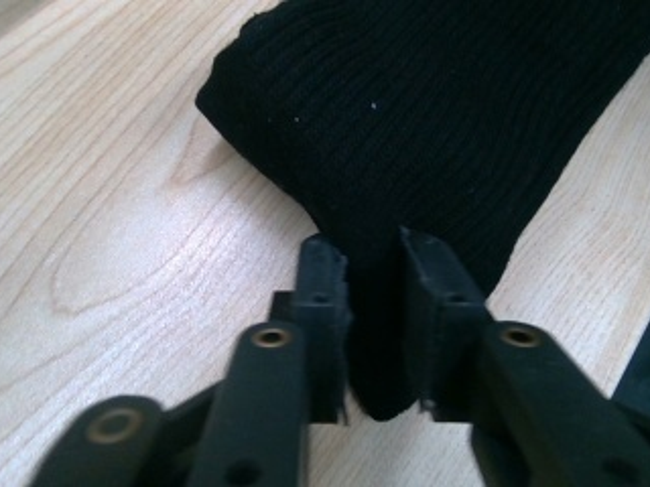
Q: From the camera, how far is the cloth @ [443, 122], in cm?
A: about 9.8 cm
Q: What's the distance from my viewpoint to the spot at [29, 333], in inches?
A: about 4.0 in
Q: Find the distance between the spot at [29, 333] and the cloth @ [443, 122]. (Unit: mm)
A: about 107 mm
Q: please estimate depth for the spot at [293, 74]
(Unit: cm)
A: about 8.9 cm
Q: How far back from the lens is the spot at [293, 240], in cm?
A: about 11.7 cm
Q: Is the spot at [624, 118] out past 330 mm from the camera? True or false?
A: false
